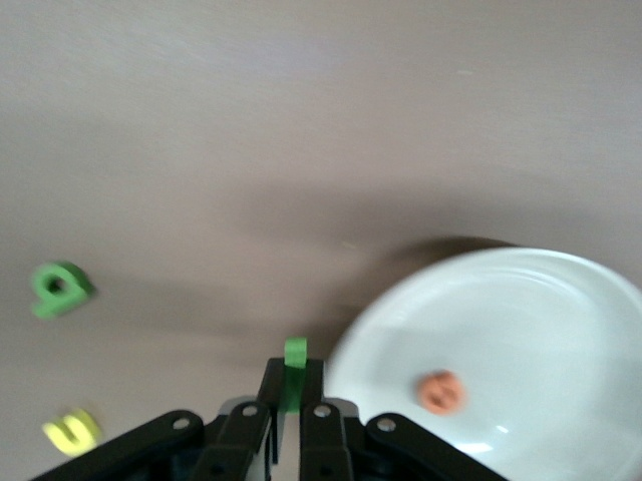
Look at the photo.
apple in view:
0
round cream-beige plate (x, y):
(522, 291)
